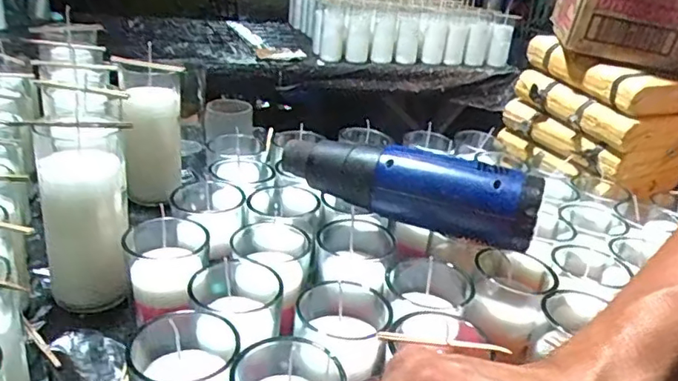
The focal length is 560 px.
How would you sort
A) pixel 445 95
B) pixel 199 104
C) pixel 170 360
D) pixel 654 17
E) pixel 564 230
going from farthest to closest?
pixel 445 95, pixel 199 104, pixel 654 17, pixel 564 230, pixel 170 360

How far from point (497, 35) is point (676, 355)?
1759mm

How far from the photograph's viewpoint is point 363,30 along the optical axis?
5.577 feet

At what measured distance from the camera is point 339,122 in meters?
2.050

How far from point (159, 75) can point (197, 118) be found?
0.822ft

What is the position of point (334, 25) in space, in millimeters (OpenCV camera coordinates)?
(-12, -488, 1660)

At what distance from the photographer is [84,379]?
1.459 feet

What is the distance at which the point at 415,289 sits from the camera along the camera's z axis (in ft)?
1.607

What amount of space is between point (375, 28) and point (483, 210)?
1.328 metres

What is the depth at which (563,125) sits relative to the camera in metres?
0.789

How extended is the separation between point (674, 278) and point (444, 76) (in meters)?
1.540

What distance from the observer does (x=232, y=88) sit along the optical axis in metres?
1.537

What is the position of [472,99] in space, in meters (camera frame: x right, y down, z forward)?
(0.438, -0.297, 1.836)

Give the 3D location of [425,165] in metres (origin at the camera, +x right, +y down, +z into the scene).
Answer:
(0.078, -0.022, 0.506)

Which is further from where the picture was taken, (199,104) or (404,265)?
(199,104)

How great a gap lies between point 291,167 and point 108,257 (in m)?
0.186

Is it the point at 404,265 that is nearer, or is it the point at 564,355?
the point at 564,355

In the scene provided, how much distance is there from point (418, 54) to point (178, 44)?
724 millimetres

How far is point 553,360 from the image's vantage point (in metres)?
0.256

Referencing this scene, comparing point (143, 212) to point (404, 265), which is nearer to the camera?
point (404, 265)

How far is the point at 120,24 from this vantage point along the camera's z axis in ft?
5.723

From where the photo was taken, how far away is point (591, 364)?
9.89 inches

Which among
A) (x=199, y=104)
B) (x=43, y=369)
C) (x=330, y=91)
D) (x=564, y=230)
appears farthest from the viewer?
(x=330, y=91)
